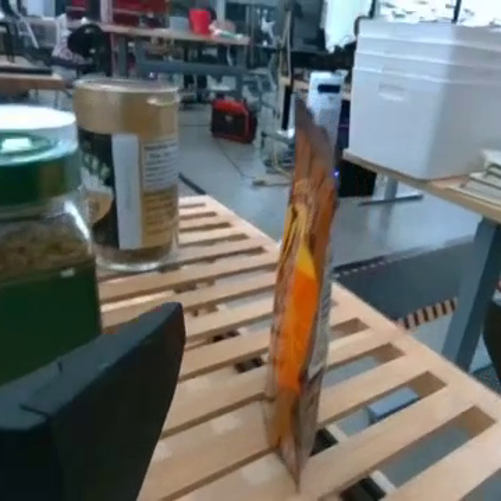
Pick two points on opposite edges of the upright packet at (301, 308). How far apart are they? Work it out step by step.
Real size ≈ 12.1 cm
Edges: (291, 473), (314, 124)
Size in pixels = √((314 − 291)² + (473 − 124)²) = 350 px
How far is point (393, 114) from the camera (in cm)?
103.7
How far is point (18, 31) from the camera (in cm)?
269.4
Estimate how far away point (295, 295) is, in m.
0.136
